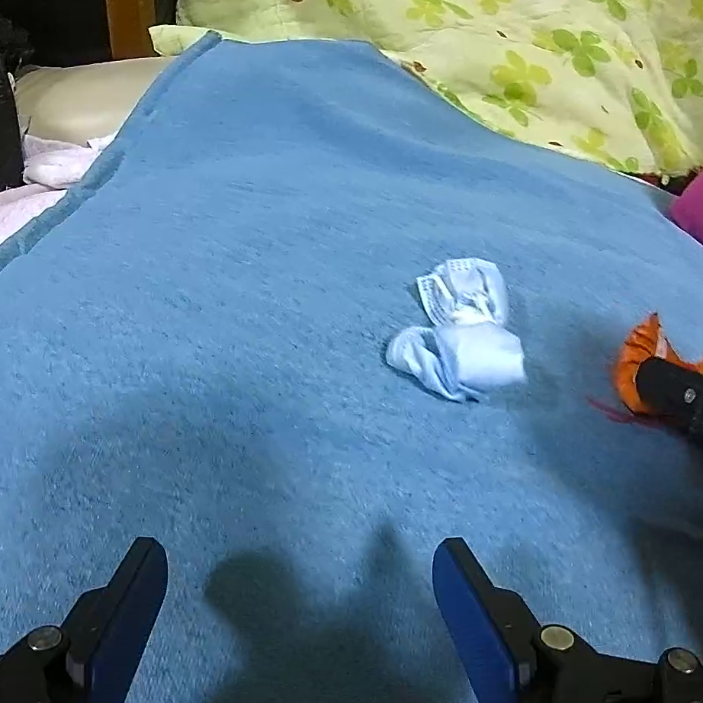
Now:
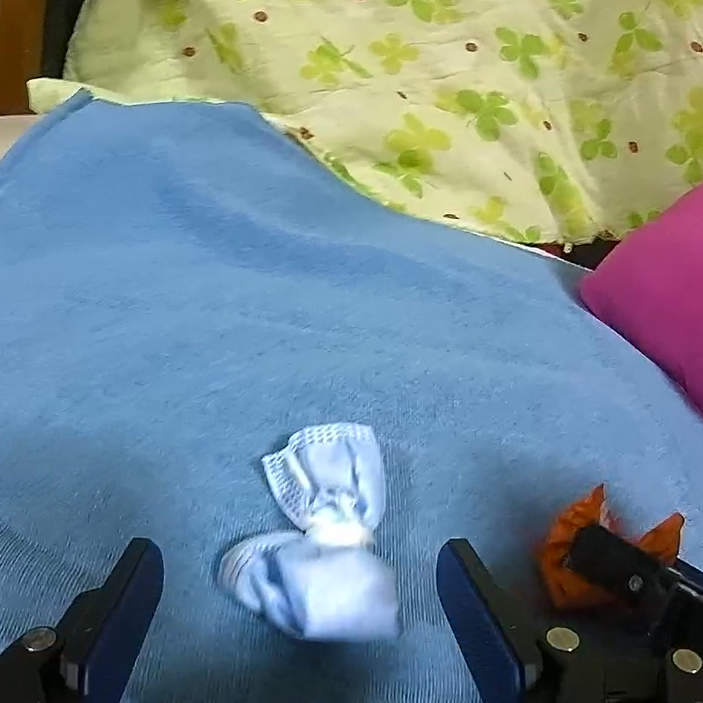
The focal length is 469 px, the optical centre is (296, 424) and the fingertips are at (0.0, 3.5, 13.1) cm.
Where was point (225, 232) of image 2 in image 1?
[360, 143]
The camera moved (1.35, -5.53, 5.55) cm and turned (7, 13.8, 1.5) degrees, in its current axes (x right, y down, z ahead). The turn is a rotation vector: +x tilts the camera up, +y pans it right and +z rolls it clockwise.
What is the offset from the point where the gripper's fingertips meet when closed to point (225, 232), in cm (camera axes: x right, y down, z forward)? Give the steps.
Same point in image 1: (360, 143)
Lens distortion: too large to triangulate
Estimated depth ≈ 31.5 cm
Right of the camera ≈ -5.1 cm
Down from the camera ≈ -13.8 cm
From the fingertips = (right, down, depth) − fingertips = (-5.1, -13.8, 31.5) − (0.0, 3.5, 13.1) = (-5.1, -17.3, 18.4) cm
Between the fingers? no
